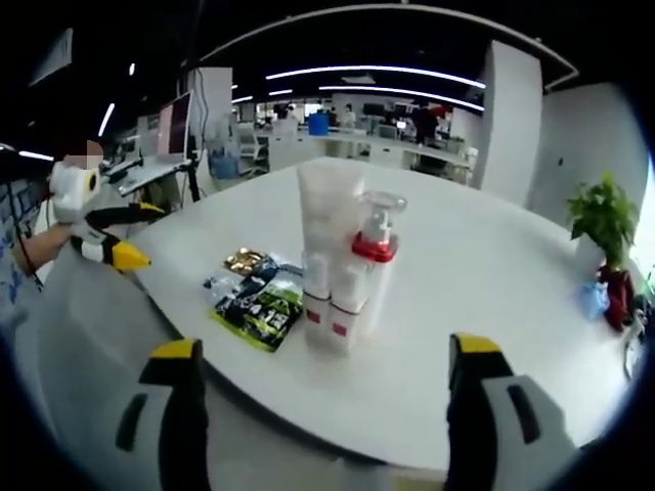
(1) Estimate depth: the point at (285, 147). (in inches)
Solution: 113.5 inches
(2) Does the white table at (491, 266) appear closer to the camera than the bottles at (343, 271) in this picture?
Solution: no
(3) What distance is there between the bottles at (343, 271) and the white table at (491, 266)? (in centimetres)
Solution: 38.9 centimetres
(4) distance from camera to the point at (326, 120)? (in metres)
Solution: 2.753 metres
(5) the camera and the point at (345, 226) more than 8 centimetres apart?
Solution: yes
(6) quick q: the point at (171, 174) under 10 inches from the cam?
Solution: no
